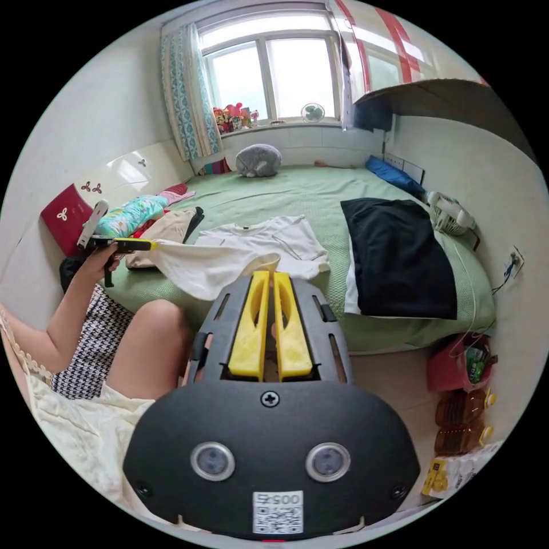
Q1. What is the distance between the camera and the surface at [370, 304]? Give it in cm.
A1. 29.5cm

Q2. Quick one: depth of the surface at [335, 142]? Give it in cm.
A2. 130.1cm

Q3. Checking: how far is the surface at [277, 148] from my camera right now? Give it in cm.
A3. 145.3cm

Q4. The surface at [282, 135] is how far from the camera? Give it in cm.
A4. 133.7cm

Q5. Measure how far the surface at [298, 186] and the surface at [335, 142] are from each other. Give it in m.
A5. 1.018m

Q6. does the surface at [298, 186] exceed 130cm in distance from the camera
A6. no

